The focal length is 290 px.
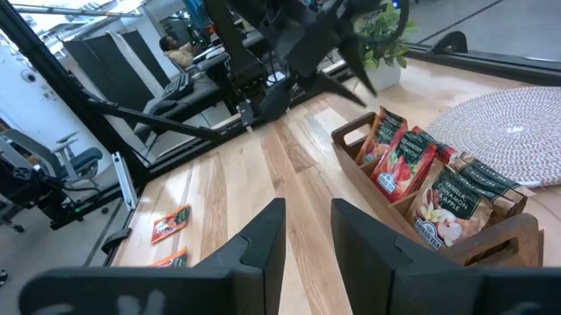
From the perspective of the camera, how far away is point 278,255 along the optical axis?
0.251 feet

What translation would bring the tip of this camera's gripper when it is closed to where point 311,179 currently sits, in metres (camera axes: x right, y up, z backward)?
(0.036, -0.013, -0.336)

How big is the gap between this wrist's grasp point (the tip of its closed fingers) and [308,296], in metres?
0.214

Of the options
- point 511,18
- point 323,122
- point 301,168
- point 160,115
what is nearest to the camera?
point 301,168

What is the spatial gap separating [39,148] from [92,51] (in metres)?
1.355

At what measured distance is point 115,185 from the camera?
0.758 metres

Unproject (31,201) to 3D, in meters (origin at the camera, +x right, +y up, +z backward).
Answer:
(-0.627, -0.105, -0.706)

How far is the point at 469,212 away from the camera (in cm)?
21.2

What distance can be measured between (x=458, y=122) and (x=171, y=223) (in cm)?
49.0

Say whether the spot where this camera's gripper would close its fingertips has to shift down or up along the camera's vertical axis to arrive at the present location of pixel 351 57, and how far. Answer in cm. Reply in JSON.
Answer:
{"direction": "up", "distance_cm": 13.3}

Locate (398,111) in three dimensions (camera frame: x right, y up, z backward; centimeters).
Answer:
(20.4, 8.4, -49.5)

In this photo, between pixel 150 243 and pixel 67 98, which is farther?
pixel 67 98

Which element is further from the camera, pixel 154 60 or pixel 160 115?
pixel 154 60

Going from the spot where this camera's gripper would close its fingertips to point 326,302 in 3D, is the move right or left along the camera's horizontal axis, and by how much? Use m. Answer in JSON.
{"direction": "right", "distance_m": 0.033}

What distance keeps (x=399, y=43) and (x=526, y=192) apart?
1.293 ft

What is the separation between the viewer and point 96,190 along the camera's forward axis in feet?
2.585

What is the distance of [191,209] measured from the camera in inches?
20.82

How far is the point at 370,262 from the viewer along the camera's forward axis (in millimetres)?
70

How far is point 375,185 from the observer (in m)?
0.302

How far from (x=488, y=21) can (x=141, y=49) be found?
3.979 m

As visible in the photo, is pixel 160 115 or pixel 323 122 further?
pixel 160 115

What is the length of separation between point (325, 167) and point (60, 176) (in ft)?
10.904

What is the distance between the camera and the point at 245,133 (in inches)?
28.53

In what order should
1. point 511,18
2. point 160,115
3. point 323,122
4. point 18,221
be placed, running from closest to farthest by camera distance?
point 323,122
point 160,115
point 511,18
point 18,221

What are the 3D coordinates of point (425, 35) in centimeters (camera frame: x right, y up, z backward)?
(154.8, 133.8, -303.6)

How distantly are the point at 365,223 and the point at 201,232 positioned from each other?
41.8 centimetres

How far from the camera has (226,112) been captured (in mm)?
1092
